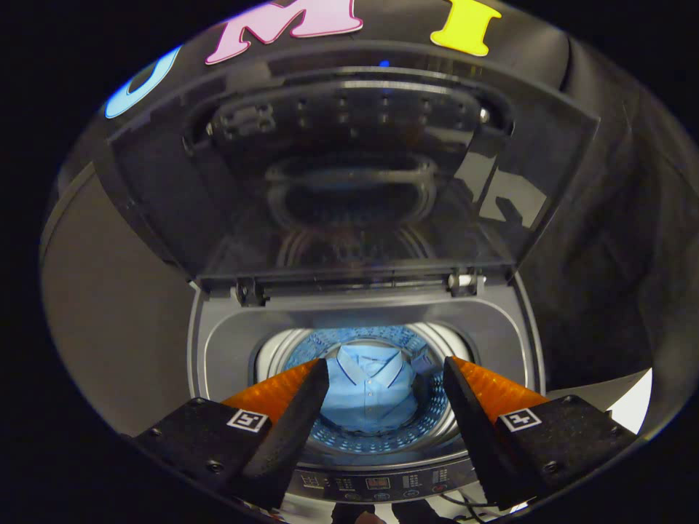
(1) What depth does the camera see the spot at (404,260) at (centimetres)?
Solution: 20.7 centimetres
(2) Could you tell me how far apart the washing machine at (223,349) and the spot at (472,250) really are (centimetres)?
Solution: 27.7 centimetres
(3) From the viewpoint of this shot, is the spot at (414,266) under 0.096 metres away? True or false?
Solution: False
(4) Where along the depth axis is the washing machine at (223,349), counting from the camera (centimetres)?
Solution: 21.5 centimetres
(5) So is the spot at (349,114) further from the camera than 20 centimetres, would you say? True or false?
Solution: False
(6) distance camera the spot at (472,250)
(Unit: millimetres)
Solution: 197 millimetres
